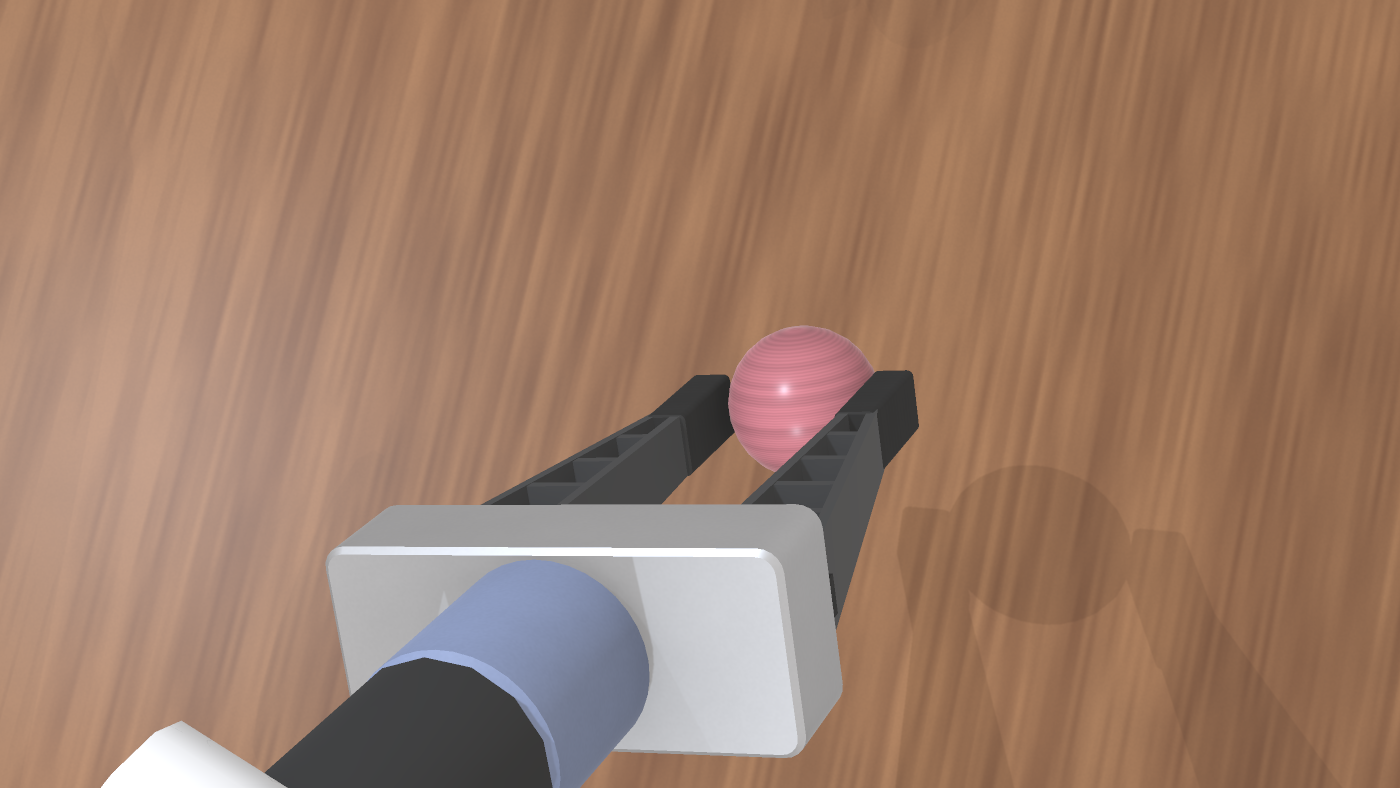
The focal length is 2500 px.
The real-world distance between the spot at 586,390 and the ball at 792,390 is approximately 14.5 centimeters.
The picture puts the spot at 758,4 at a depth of 75.1 centimeters.
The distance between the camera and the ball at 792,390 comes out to 59.6 centimeters.
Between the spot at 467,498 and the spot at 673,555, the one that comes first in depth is the spot at 673,555.
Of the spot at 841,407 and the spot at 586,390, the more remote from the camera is the spot at 586,390.
